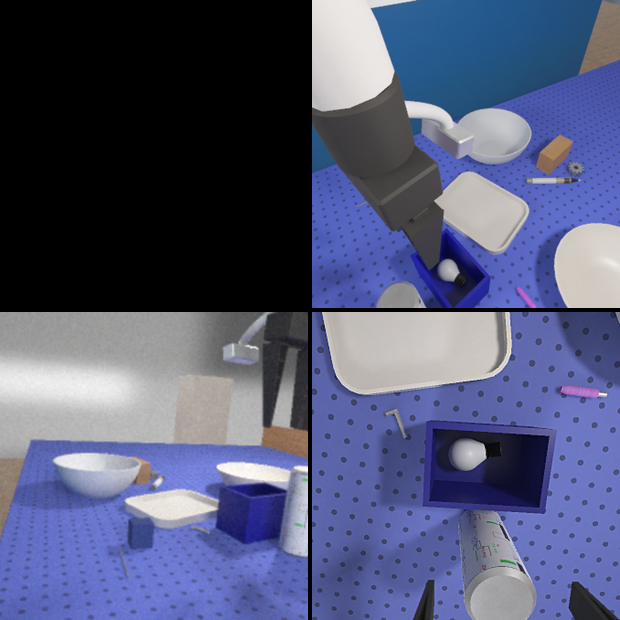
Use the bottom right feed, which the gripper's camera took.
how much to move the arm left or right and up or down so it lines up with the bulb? 0.002 meters to the left / 0.039 meters up
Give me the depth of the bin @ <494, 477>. 0.295 meters
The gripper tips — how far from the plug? 0.241 meters
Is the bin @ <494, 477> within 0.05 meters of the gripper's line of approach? yes
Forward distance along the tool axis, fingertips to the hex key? 0.187 meters
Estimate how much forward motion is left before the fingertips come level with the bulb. 0.154 meters
